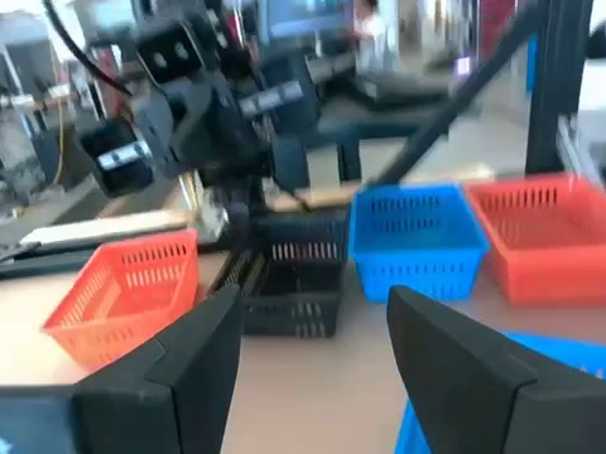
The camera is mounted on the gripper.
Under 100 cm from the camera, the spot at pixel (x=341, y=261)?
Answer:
yes
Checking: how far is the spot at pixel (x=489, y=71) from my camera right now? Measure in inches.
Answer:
approximately 18.7 in
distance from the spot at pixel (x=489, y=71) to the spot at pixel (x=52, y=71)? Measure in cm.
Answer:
approximately 424.5 cm
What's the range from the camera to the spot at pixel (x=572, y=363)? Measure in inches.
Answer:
approximately 9.2 in
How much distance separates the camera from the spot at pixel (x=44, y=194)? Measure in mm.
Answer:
approximately 3588 mm
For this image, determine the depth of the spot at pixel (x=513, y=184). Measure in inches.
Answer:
approximately 17.7 in
